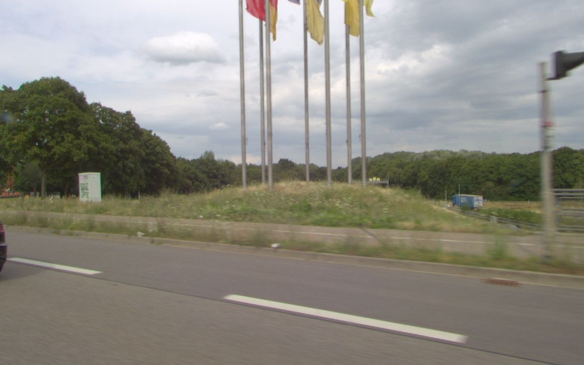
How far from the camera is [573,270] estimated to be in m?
7.11

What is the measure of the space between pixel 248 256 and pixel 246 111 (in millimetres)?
20199

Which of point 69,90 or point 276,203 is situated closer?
point 276,203

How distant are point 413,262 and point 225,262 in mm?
3669

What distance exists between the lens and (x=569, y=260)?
727 cm

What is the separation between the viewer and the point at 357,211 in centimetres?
1754

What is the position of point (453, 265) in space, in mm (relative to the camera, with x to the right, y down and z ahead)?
(2892, 1441, 7908)

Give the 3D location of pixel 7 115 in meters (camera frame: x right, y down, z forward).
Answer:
(-26.73, -6.00, 39.71)

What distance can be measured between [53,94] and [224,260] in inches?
1623

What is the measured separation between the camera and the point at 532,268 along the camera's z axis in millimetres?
7363

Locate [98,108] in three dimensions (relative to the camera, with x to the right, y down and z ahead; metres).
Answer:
(-24.41, -8.98, 53.74)

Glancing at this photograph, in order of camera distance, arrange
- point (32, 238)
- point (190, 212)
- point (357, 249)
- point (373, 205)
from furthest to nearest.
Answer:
point (373, 205) > point (190, 212) > point (32, 238) > point (357, 249)

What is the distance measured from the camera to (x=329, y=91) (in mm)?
25456

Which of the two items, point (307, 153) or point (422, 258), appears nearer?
point (422, 258)

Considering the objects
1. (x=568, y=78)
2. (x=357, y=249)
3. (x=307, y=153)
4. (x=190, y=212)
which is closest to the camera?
(x=568, y=78)

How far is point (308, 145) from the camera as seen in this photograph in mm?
33221

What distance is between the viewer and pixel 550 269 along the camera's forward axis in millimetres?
7329

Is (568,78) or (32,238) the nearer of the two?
(568,78)

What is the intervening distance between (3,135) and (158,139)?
30.9m

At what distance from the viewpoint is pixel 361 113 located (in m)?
28.0

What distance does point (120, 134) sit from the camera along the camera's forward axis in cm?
5522

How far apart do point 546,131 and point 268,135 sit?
19.1m

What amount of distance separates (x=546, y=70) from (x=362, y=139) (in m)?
20.4
